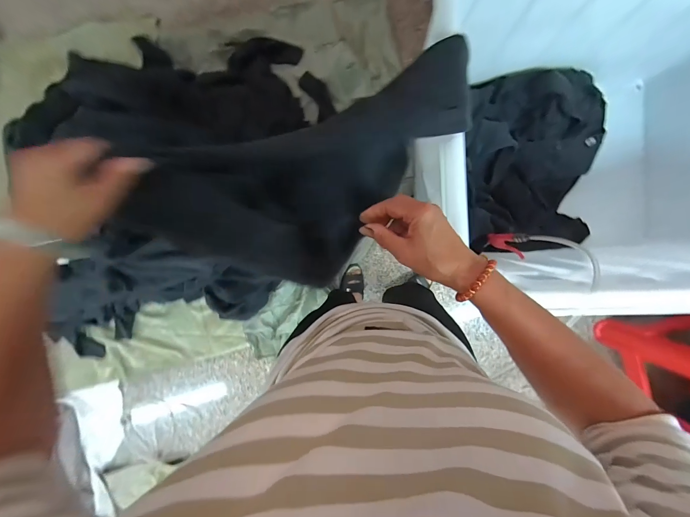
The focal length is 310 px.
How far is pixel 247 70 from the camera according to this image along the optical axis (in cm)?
123.4

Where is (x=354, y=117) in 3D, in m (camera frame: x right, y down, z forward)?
(0.014, -0.221, 0.478)

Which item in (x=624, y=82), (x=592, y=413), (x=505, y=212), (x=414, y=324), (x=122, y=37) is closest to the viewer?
(x=592, y=413)

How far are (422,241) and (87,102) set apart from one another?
2.938ft

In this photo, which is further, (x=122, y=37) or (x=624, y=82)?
(x=122, y=37)

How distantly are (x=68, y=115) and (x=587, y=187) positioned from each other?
179.2 cm

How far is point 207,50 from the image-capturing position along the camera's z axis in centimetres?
123.7

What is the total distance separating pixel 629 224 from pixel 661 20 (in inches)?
26.17

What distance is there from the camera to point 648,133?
1094 mm

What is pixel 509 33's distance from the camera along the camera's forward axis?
2.860ft

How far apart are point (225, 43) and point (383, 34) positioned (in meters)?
0.65

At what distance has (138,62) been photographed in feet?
4.30

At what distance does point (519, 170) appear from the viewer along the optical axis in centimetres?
102.0

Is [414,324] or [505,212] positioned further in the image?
[505,212]

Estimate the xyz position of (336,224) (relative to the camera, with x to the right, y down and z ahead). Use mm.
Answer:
(-14, -58, 512)

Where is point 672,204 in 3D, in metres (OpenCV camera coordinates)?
(1.137, -0.189, 1.064)

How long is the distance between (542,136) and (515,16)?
0.35 meters

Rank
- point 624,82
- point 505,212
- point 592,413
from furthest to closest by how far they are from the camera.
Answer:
point 624,82 > point 505,212 > point 592,413

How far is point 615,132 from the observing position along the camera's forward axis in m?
1.18

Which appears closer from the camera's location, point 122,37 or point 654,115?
point 654,115

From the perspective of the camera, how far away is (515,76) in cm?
100.9

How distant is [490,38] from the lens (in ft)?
2.91

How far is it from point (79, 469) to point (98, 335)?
1.858 ft
